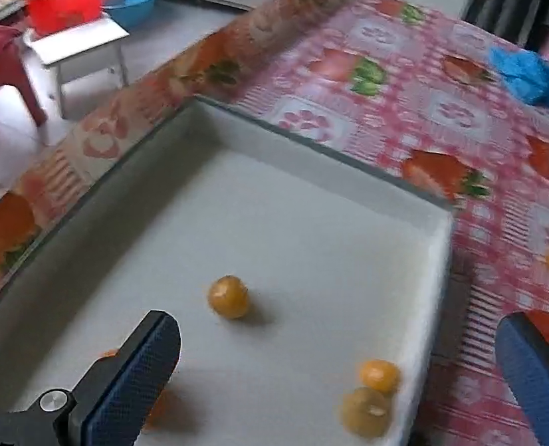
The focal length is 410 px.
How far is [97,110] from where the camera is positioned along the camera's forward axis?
0.26m

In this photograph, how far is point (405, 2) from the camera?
22.86 inches

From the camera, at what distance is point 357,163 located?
0.27 m

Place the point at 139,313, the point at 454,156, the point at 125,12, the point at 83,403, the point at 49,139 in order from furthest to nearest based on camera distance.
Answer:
the point at 125,12, the point at 49,139, the point at 454,156, the point at 139,313, the point at 83,403

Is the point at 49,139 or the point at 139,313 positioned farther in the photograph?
the point at 49,139

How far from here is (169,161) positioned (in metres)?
0.29

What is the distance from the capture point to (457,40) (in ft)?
1.72

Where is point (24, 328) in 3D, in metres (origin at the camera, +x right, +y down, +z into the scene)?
(-0.145, 0.061, 0.199)

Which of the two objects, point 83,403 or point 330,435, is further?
point 330,435

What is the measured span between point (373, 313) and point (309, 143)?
0.398ft

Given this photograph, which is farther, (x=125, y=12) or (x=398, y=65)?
(x=125, y=12)

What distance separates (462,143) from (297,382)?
278 millimetres

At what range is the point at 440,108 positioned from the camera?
15.48 inches

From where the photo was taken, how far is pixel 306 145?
279 mm

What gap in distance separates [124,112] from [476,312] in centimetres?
28.7

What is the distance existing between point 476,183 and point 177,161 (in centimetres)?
24.9

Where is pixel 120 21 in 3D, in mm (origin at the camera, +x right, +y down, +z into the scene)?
(-620, -754, 1370)

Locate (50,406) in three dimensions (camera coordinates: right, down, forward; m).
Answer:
(-0.048, 0.038, 0.071)

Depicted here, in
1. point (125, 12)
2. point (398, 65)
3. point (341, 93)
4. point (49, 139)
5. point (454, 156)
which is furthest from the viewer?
point (125, 12)

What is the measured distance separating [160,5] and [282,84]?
5.053 ft

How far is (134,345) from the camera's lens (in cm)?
9.3

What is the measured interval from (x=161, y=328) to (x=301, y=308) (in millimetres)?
141

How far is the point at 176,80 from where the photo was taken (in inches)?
12.76
